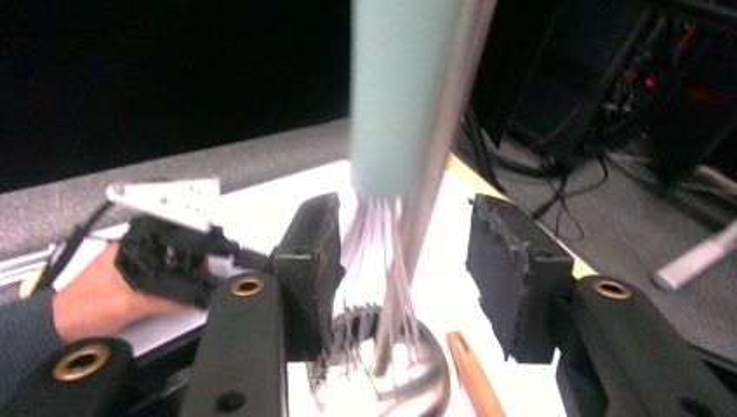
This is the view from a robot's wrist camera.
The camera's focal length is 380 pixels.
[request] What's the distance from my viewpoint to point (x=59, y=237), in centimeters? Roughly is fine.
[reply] 115
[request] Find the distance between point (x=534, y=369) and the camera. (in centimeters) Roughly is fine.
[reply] 36
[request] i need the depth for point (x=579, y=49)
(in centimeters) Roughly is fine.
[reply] 134
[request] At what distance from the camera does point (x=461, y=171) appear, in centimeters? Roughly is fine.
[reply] 59
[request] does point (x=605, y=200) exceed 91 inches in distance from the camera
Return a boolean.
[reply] False
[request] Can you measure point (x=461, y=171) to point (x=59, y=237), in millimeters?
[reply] 1234
